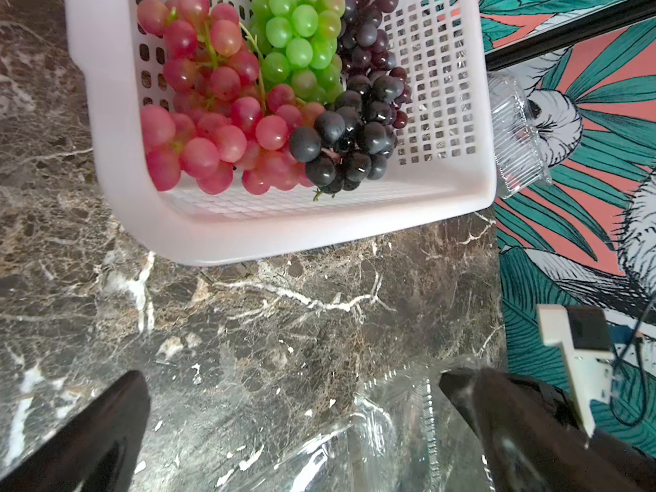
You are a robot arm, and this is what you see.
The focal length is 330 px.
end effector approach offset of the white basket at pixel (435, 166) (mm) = 259
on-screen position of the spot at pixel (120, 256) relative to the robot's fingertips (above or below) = above
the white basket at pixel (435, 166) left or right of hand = right
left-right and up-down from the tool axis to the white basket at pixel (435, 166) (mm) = 133 right / 40 down
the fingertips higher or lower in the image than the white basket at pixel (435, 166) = lower
